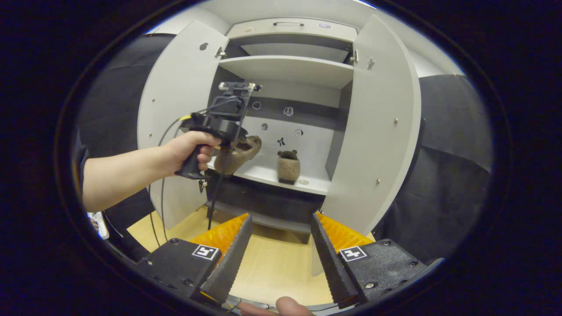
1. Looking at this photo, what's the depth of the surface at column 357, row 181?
About 237mm.
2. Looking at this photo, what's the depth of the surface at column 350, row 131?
About 318mm.
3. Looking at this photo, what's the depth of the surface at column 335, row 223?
About 116mm.
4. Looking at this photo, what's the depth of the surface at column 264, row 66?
About 418mm.
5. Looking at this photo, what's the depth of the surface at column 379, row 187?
About 159mm.
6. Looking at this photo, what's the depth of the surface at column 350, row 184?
About 266mm.
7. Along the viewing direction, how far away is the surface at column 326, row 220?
About 127mm.
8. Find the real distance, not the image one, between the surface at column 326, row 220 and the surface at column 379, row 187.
About 99mm.
